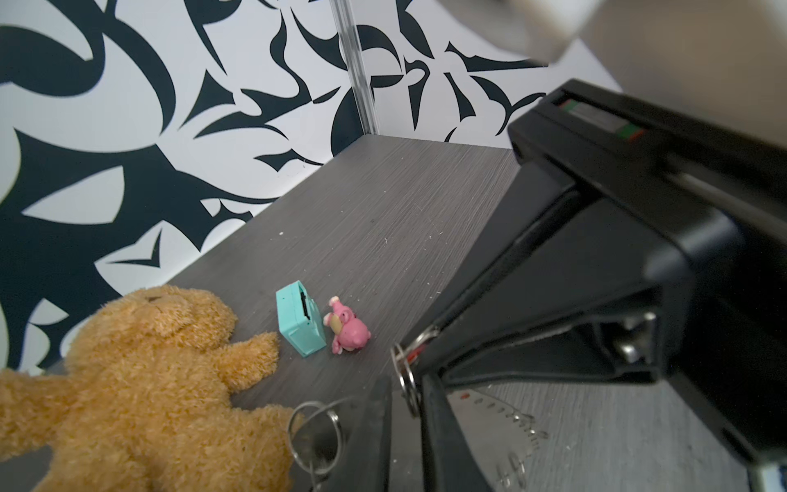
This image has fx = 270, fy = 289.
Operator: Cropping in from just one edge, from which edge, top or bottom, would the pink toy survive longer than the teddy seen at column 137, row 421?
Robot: bottom
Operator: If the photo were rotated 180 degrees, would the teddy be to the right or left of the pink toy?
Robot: right
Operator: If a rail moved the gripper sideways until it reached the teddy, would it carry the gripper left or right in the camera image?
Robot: left
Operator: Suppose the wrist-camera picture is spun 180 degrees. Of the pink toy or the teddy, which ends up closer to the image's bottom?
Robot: the pink toy
